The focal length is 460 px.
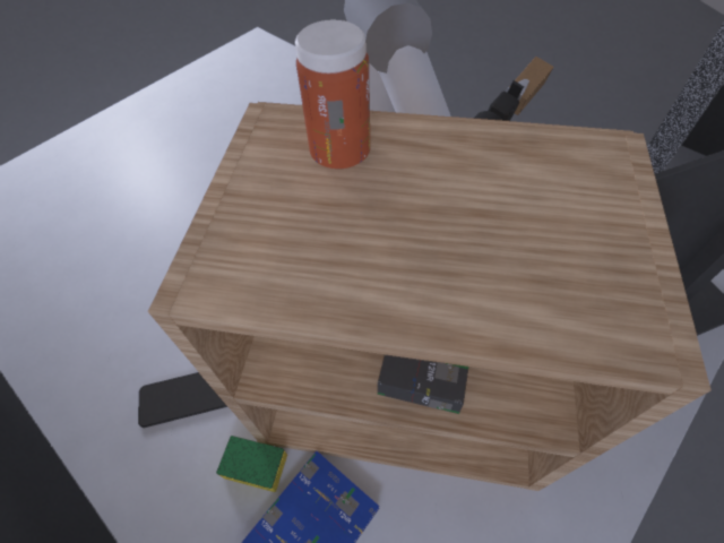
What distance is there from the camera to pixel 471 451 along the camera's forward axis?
680 mm

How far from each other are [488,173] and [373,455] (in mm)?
449

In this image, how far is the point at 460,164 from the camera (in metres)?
0.452

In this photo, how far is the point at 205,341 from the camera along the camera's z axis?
0.438 m

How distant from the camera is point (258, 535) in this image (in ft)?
2.039

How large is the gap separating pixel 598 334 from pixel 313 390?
314 mm

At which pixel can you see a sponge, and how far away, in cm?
(252, 463), 66.2 cm

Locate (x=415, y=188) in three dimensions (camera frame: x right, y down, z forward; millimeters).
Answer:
(51, -79, 436)

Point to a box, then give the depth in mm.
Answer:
[535, 80], 861 mm

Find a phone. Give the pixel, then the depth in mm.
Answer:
[175, 399], 748 mm

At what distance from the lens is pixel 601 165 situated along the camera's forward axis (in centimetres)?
44.6

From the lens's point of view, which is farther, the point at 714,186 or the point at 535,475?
the point at 535,475

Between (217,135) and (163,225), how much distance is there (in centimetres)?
29.5

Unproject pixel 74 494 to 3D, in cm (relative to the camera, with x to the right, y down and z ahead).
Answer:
(-68.0, 52.8, 108.5)

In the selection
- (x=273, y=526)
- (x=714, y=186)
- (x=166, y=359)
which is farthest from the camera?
(x=166, y=359)

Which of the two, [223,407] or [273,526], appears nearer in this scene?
[273,526]

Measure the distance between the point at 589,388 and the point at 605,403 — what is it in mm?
42

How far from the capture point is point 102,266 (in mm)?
915

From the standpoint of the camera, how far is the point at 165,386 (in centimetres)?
76.1

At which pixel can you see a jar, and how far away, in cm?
[335,92], 37.6 cm

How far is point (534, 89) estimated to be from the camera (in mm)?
854
